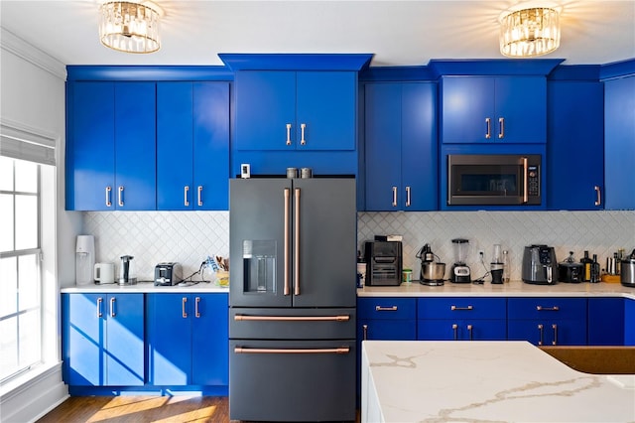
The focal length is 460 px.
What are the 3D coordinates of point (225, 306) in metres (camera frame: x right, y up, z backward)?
(-0.69, -0.71, -3.44)

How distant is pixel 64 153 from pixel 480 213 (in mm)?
3372

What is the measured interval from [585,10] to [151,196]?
10.2 ft

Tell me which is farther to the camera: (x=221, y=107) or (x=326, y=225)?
(x=221, y=107)

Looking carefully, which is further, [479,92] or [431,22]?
[479,92]

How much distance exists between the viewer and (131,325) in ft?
11.2

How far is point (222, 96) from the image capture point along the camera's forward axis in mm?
3562

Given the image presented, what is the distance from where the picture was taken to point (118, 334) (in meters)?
3.43

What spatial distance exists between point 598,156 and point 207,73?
121 inches

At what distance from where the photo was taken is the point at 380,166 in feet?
11.6

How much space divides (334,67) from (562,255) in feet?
8.01

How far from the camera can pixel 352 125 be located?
3316 mm

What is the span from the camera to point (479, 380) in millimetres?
1502

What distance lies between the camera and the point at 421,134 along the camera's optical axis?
353 centimetres

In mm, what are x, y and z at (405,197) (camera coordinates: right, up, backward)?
(677, 111, -3527)

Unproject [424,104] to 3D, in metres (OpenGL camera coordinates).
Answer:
(0.82, 0.82, -3.53)

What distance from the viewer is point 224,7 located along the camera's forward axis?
2455mm

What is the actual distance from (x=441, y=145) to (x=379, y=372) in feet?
7.50

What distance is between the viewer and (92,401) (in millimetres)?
3432

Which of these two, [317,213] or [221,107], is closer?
[317,213]

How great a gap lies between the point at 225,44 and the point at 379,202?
158 cm
